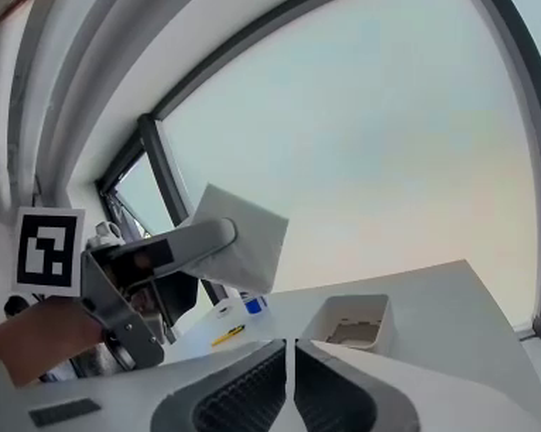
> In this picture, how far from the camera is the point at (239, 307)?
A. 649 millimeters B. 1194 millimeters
A
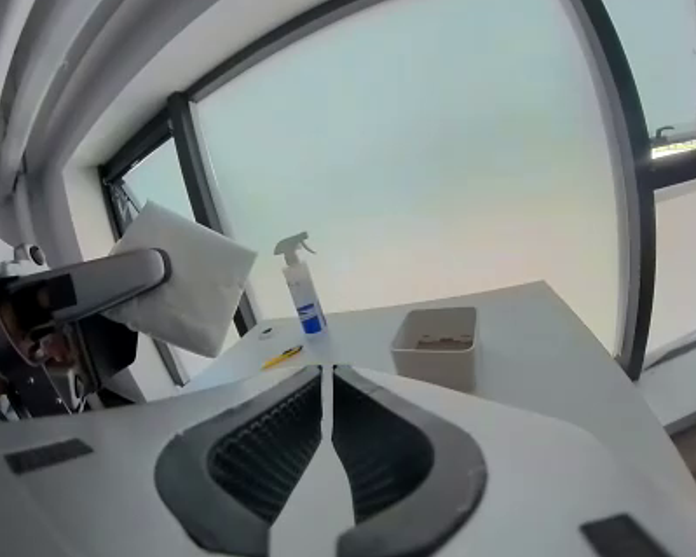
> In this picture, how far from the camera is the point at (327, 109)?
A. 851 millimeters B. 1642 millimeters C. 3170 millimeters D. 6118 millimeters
A
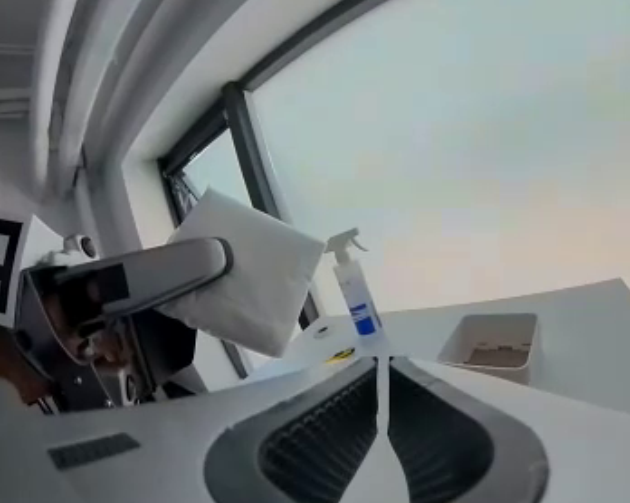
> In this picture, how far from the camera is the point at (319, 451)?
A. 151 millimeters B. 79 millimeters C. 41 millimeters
B
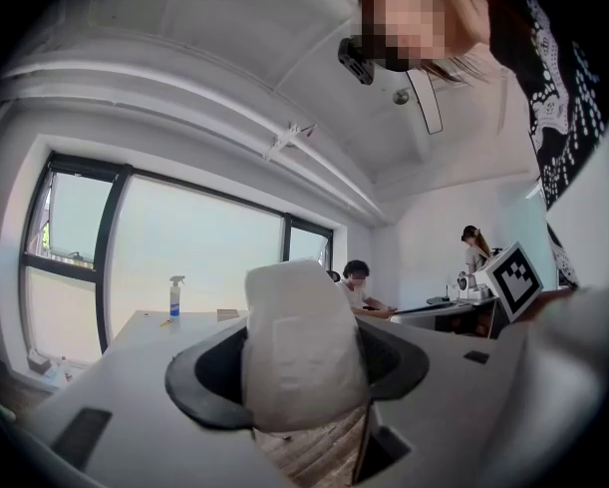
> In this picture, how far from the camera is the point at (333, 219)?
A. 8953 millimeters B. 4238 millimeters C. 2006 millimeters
C
